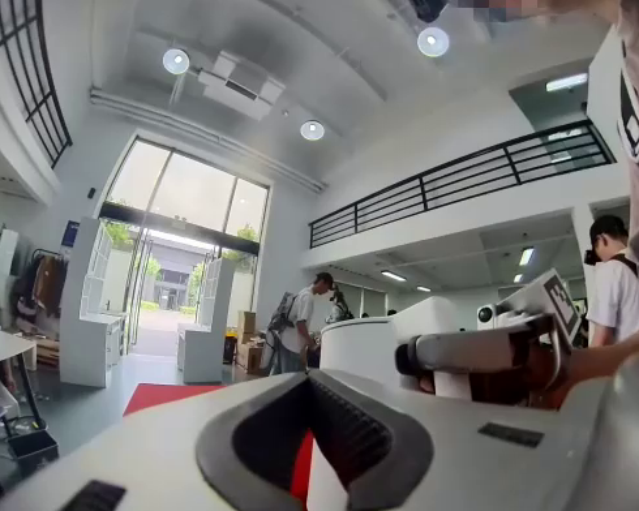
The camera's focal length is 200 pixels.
The camera sees the spot at pixel (226, 250) at a depth of 3.6 m.
In the real scene, the spot at pixel (226, 250) and the spot at pixel (194, 352) are separated by 2.1 m, point to point.
The distance between the camera and the spot at pixel (231, 227) comes out to 3.7 m.
The camera sees the spot at pixel (194, 352) at a depth of 2.0 m.
The vector from the spot at pixel (231, 227) to the spot at pixel (234, 236) has a length of 0.2 m.
From the viewpoint of this photo, the spot at pixel (235, 368) is 2.7 m away.
Relative to the camera, the spot at pixel (209, 323) sits at a depth of 2.3 m.
The spot at pixel (234, 236) is at a depth of 3.7 m.
